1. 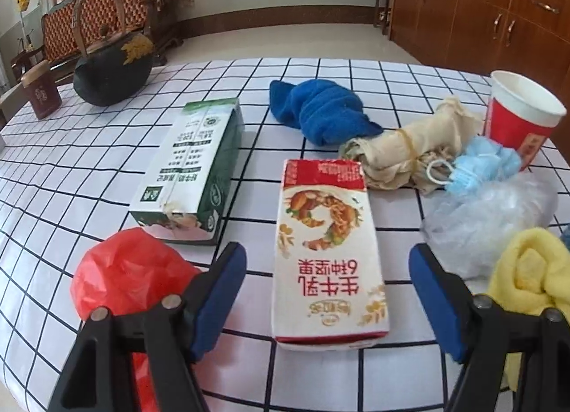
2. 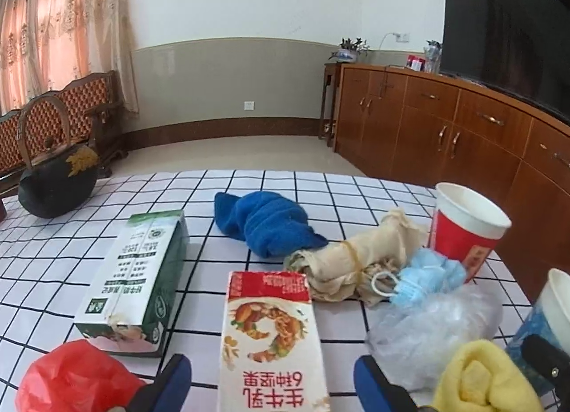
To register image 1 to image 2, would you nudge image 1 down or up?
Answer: down
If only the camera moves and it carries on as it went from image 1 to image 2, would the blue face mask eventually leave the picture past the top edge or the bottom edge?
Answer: the bottom edge
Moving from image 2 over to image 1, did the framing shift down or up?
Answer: down
